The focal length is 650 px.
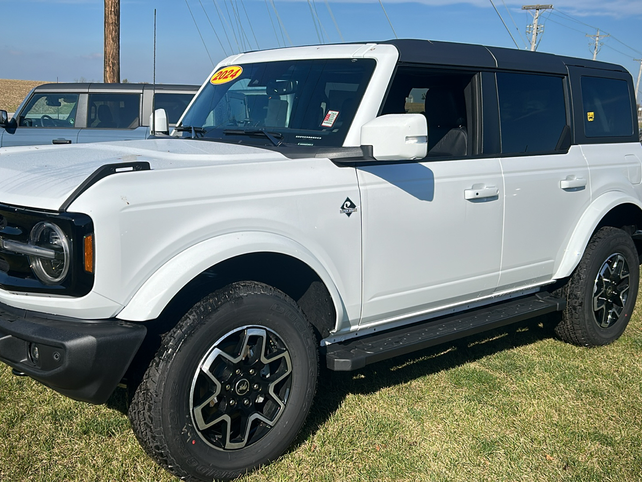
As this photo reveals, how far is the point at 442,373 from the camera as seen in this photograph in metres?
4.48

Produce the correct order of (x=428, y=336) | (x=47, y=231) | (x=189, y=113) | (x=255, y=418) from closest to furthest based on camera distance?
(x=47, y=231) → (x=255, y=418) → (x=428, y=336) → (x=189, y=113)

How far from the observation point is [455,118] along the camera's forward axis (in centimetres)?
422

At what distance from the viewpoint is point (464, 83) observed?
4.18 meters

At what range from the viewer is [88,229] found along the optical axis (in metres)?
2.47

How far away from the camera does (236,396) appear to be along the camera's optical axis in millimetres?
2990

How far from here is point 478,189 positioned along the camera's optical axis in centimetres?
393

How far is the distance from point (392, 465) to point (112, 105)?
26.4 ft

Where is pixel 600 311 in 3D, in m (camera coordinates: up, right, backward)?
(-0.55, 2.14, -5.06)

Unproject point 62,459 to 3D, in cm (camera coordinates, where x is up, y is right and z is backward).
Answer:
(-108, -128, -317)

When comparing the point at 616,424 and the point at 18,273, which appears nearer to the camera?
the point at 18,273

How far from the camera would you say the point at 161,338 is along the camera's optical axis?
9.47ft

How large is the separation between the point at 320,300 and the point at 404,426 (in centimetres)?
93

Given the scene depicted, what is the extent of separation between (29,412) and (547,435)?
292cm

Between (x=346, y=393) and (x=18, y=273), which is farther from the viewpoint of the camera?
(x=346, y=393)

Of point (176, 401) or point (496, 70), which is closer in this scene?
point (176, 401)

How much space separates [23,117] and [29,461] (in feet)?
26.9

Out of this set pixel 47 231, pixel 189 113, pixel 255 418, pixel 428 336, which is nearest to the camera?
pixel 47 231

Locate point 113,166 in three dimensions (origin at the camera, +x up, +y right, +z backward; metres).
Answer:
(0.31, -0.85, -2.63)

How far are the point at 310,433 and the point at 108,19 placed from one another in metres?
11.4

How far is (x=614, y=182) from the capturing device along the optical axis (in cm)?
498

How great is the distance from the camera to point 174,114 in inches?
378

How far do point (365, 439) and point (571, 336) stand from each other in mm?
2242
